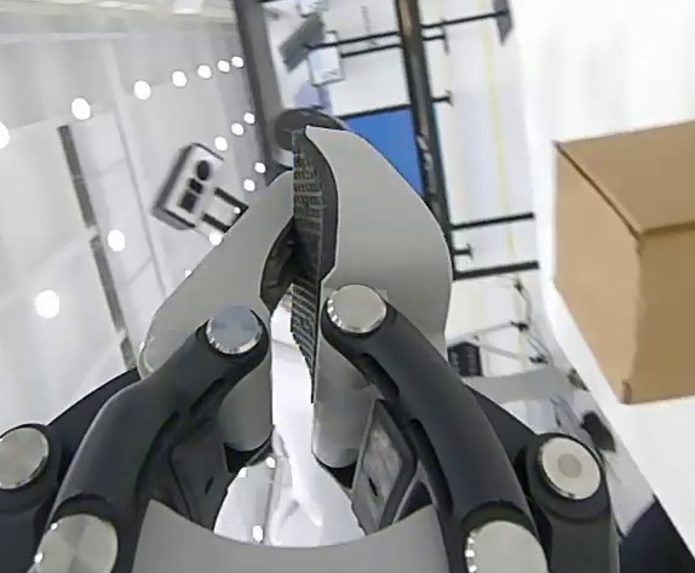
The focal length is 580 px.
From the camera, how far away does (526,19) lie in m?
0.508

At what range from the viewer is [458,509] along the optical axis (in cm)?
6.9

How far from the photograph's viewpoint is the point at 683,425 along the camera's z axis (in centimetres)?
39.2

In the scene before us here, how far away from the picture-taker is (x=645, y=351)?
0.699ft

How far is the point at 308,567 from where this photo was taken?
0.066 metres
